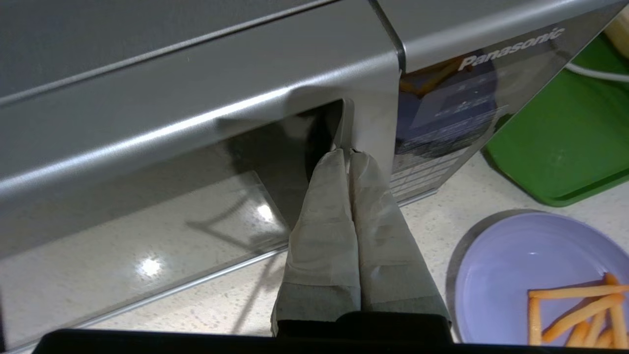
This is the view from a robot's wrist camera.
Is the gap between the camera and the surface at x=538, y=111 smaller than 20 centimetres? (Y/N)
N
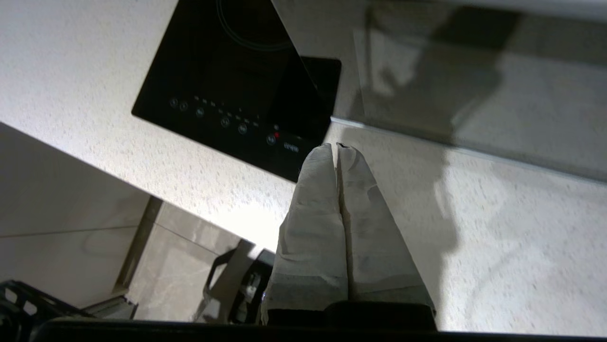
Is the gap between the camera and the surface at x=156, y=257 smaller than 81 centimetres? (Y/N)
N
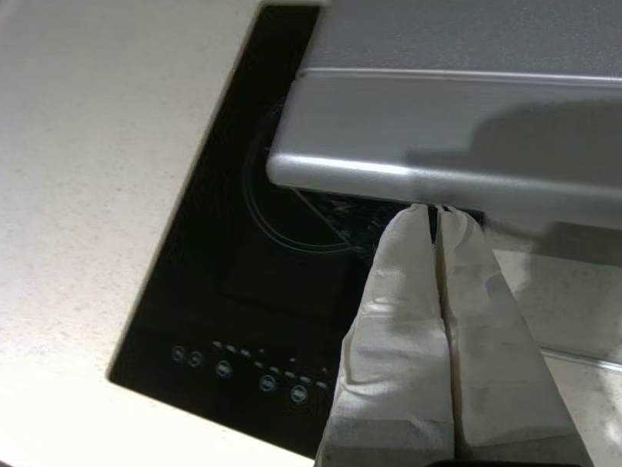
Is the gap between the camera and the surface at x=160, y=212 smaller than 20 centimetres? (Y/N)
N
